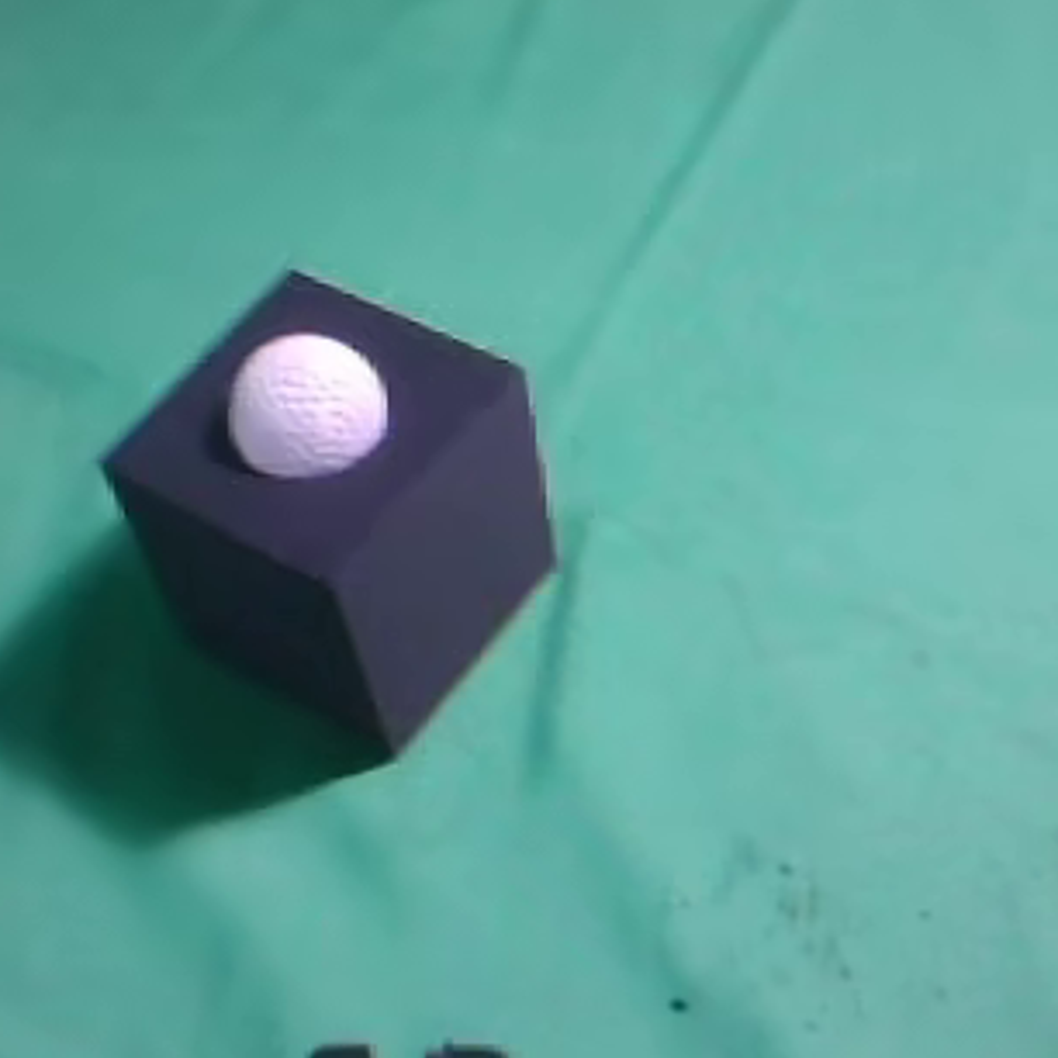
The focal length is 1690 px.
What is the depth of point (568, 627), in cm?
48.4
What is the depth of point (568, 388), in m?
0.536
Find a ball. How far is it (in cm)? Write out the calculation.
Pixel: (309, 399)
Edges: (229, 406), (388, 406)
Size in pixels = 388 − 229 = 159 px
Physical size ≈ 4.0 cm
Distance = focal length × physical size / size in pixels = 1690 × 4.0 / 159 = 42.5 cm
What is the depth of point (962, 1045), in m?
0.395
